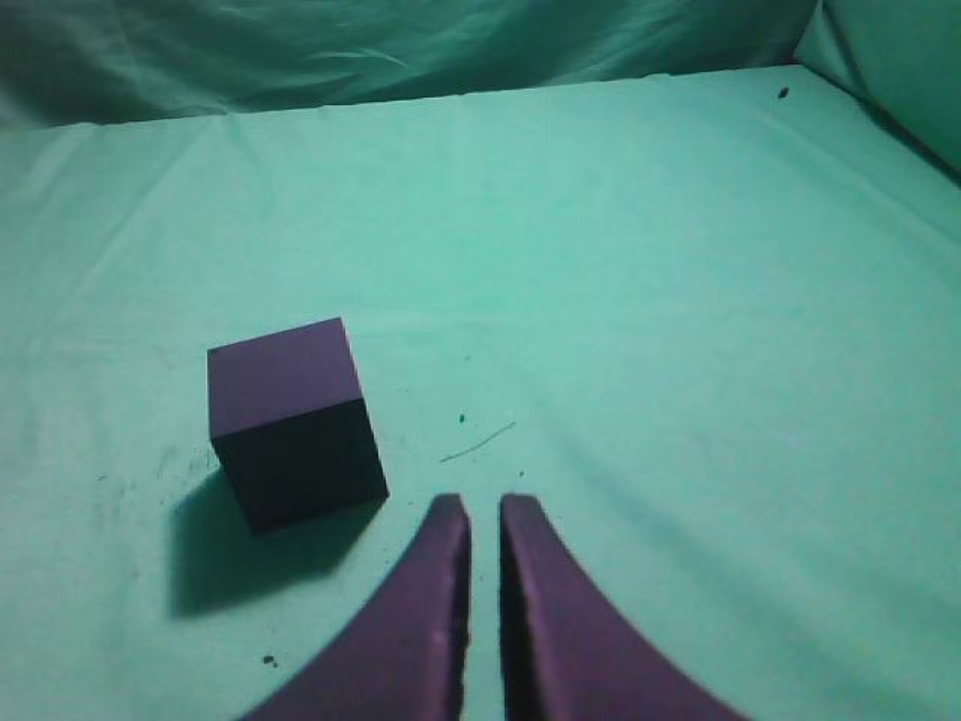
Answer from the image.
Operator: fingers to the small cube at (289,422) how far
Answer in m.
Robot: approximately 0.151 m
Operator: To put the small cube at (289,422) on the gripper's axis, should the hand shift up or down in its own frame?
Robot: down
